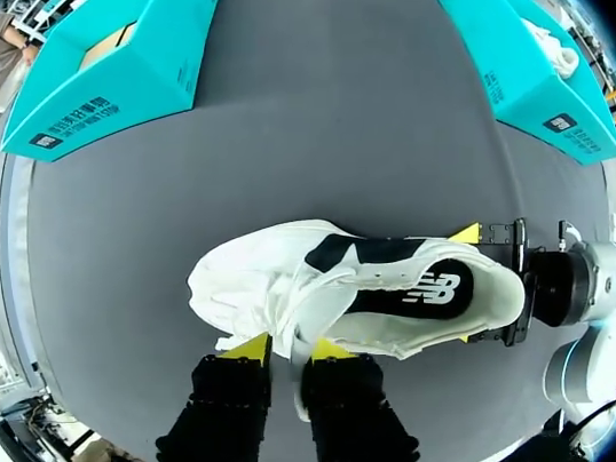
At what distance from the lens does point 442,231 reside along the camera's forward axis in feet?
0.786

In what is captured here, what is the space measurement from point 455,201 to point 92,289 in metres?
0.508

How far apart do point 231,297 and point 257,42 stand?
314mm

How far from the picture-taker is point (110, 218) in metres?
0.248

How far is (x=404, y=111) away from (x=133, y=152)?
1.132ft

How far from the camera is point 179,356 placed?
244mm

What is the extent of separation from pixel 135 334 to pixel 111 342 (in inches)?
2.68

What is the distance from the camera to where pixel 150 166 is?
247mm

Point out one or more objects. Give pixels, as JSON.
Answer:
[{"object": "raised tongue", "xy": [298, 325]}]

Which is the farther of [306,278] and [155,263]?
[155,263]

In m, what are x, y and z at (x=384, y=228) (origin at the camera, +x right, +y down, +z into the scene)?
(0.078, -0.003, 0.241)

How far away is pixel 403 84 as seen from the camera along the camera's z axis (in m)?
0.242

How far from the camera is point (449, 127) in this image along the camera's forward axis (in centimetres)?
24.0

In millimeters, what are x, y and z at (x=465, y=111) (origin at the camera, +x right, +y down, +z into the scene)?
(209, -158, 240)

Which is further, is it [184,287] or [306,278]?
[184,287]

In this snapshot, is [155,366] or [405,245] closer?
[405,245]

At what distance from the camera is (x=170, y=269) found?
245 mm

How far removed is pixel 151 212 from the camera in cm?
24.6
